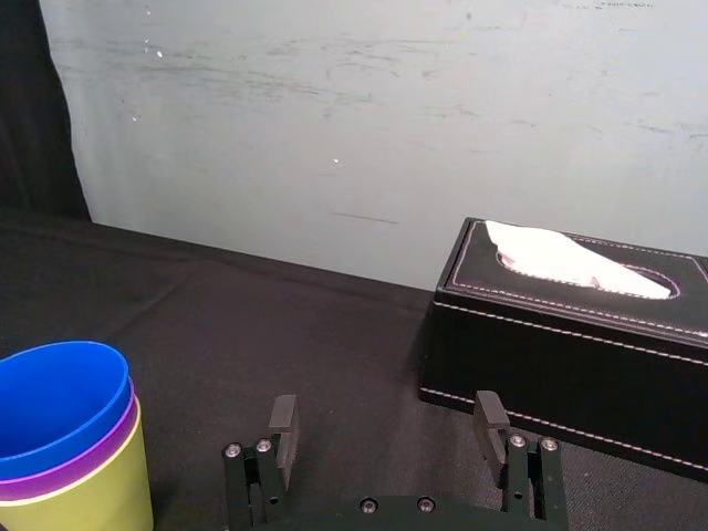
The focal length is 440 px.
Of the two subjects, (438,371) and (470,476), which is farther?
(438,371)

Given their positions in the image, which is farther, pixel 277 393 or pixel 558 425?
pixel 277 393

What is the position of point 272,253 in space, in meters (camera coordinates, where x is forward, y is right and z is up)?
(0.828, -0.163, 0.035)

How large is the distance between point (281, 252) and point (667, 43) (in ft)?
2.084

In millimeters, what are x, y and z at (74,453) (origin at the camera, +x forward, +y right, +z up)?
(156, -103, -65)

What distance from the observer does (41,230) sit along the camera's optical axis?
1.748 feet

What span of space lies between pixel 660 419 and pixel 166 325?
37.1 centimetres

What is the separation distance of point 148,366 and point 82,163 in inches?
29.41

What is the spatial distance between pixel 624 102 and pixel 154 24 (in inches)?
27.67

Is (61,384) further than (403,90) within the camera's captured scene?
No

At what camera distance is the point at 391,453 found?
0.907 ft

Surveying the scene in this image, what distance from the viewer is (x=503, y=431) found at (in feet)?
0.527

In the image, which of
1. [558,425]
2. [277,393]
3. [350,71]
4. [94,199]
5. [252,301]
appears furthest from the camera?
[94,199]

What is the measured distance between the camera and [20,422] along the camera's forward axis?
0.628 ft

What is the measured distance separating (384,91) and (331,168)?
0.148m

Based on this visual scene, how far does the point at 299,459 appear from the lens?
0.270 m

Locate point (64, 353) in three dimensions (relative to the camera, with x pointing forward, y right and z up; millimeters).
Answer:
(196, -133, -37)

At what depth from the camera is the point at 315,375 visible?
13.19 inches

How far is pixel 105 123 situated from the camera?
2.691ft

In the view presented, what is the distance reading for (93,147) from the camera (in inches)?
33.80

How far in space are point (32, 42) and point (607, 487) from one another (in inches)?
35.76

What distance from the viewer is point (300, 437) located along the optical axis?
284 millimetres

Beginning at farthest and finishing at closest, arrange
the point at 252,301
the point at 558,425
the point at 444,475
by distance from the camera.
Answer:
the point at 252,301 > the point at 558,425 > the point at 444,475
